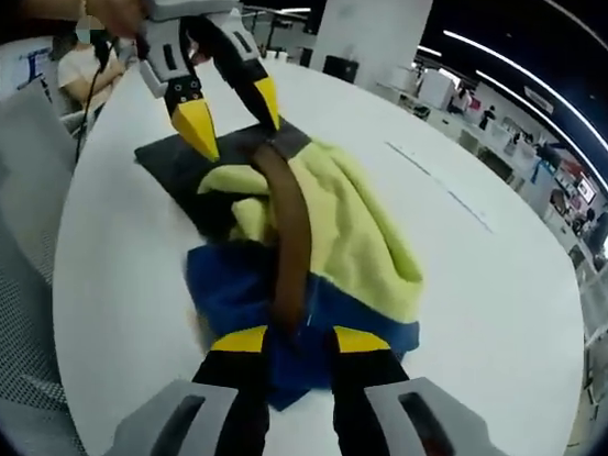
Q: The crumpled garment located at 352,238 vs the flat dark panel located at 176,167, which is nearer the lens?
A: crumpled garment
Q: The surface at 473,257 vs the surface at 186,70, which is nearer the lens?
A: surface at 186,70
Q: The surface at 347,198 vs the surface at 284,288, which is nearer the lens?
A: surface at 284,288
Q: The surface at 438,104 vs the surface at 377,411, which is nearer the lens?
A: surface at 377,411
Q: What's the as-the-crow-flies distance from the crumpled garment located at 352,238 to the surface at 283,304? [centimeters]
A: 5.6
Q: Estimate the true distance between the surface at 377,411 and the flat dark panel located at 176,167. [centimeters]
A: 27.8
